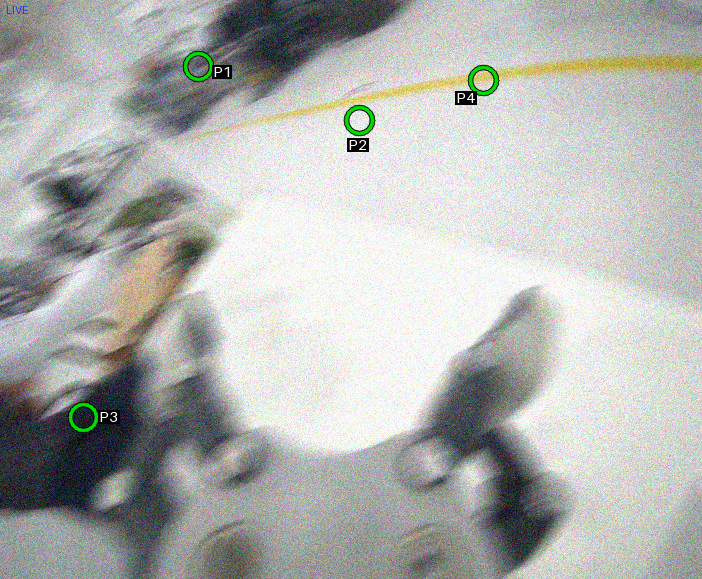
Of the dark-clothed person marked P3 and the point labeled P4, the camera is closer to the dark-clothed person marked P3.
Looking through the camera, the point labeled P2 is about 2.3 m away.
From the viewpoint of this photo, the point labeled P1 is 4.7 m away.
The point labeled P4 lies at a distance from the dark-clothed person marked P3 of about 2.7 m.
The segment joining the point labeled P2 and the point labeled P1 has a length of 4.5 m.
